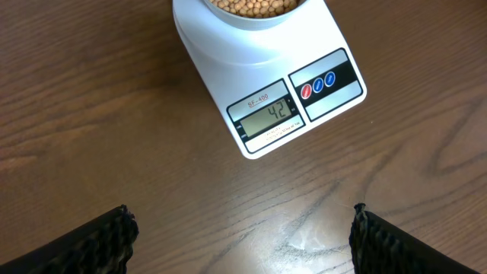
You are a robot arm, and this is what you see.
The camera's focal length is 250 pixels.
how much to nudge the hand left or right for the white digital scale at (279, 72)
Right: 1.4 inches
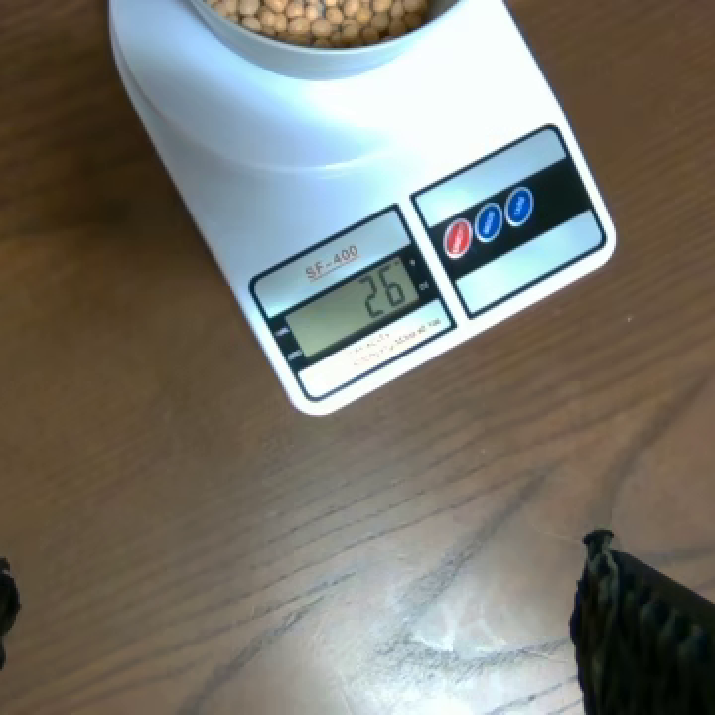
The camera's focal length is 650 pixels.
how much to nudge the hand left or right for the white scale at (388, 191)
Right: 1.4 inches
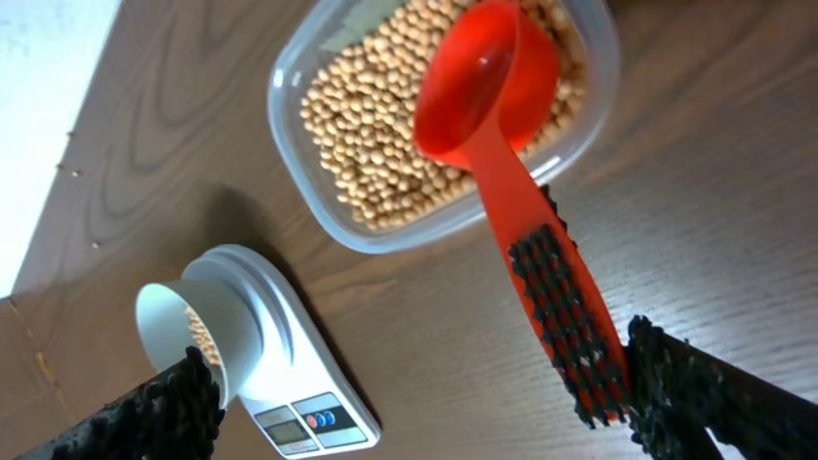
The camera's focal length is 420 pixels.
how much to nudge the hand left or right for the white scale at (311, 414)
Left: 3.4 inches
